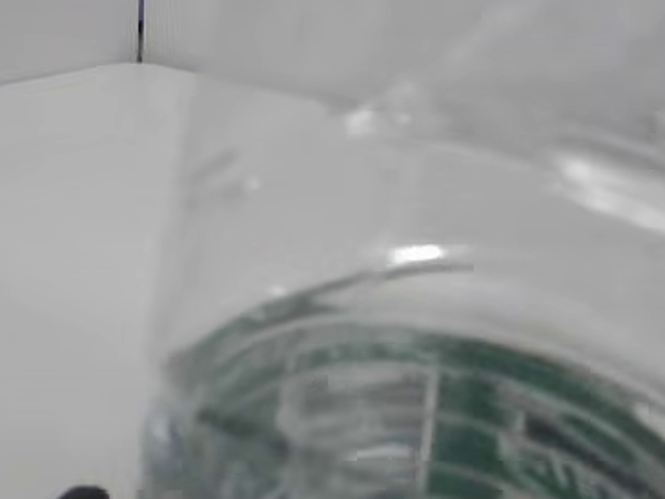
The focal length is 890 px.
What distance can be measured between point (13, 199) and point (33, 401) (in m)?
0.169

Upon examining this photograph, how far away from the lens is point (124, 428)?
0.246m

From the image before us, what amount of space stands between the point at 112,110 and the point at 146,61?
0.146 m

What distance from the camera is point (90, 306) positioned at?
1.023ft

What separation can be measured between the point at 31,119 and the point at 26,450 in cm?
32.5

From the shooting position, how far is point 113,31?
0.663 metres

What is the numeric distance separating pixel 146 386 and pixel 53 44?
1.320 feet

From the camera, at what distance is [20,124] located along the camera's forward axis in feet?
1.654

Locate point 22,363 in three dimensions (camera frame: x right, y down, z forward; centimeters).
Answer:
(-9.3, 3.4, 27.2)

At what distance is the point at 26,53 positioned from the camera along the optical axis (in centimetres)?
58.5

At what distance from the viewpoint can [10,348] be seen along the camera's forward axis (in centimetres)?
27.9

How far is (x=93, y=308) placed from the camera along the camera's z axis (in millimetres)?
311

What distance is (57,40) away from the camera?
0.609 m

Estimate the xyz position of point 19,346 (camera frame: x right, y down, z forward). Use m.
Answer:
(-0.097, 0.030, 0.281)

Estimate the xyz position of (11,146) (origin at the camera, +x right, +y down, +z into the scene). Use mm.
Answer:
(-164, -52, 468)

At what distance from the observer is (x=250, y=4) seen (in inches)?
25.21
